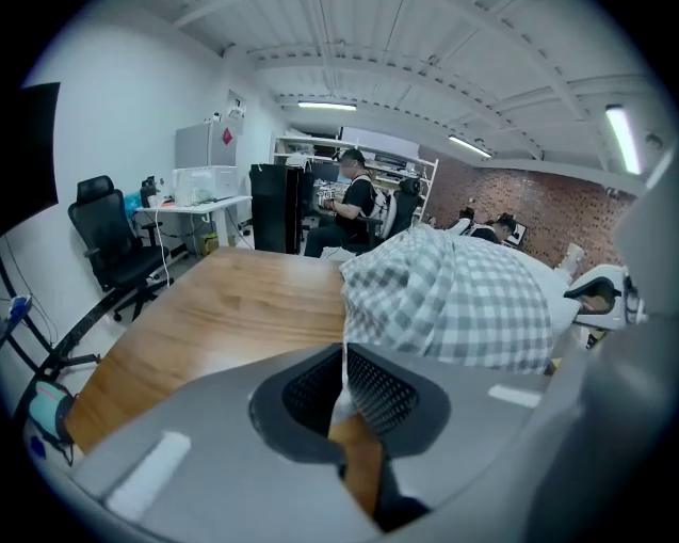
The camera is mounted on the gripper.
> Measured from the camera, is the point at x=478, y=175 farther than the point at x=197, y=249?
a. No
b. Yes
b
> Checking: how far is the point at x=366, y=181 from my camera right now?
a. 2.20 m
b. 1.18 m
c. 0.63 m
b
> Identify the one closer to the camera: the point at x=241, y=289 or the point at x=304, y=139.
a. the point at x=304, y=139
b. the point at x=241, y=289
b
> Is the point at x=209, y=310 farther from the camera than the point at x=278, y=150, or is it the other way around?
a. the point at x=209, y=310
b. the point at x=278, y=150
b
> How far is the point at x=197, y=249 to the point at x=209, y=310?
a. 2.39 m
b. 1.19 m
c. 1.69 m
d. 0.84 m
c
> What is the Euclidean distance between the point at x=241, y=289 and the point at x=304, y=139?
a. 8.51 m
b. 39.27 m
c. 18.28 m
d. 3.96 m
d
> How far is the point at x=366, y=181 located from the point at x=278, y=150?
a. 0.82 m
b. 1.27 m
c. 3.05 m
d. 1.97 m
c
